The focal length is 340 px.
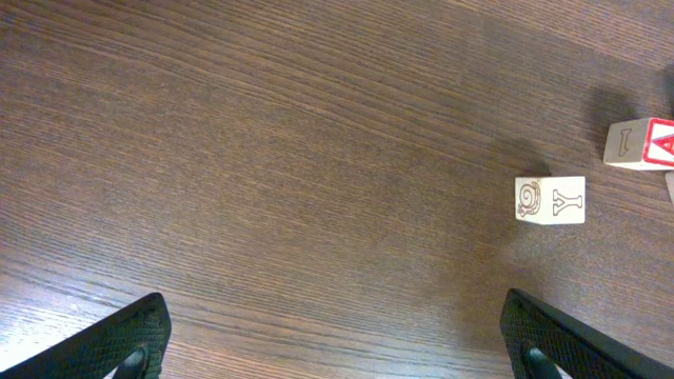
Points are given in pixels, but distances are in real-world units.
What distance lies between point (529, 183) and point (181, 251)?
0.788 ft

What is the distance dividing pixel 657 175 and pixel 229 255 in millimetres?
319

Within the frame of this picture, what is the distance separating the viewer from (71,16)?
224mm

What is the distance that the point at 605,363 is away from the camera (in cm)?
6.1

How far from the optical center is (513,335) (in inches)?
3.49

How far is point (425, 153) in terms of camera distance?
24.1 cm

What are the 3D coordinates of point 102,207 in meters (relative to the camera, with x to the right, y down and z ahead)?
(-0.159, 0.012, 0.229)

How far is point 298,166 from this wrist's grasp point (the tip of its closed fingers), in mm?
152

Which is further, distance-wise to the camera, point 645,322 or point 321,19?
point 645,322

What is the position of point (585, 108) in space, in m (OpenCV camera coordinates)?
(0.180, -0.060, 0.247)

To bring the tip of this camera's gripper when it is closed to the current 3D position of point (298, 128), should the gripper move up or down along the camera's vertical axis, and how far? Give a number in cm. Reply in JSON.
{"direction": "up", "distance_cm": 7.6}

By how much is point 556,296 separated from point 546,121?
0.129m

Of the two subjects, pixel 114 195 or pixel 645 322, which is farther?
pixel 645 322

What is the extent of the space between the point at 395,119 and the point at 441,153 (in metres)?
0.041

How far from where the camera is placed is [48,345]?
0.755 ft

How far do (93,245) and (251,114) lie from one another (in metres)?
0.139

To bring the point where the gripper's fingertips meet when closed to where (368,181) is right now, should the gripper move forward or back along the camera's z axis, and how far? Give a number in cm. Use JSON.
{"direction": "forward", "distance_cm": 14.4}

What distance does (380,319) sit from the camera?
9.59 inches

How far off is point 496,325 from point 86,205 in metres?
0.300

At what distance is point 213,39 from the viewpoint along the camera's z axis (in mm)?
230

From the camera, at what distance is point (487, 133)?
243 mm

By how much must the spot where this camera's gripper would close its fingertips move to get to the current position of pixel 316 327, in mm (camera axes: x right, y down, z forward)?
(-14, 63, 146)

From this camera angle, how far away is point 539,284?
0.250 m

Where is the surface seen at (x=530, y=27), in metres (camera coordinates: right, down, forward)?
(0.138, -0.117, 0.243)
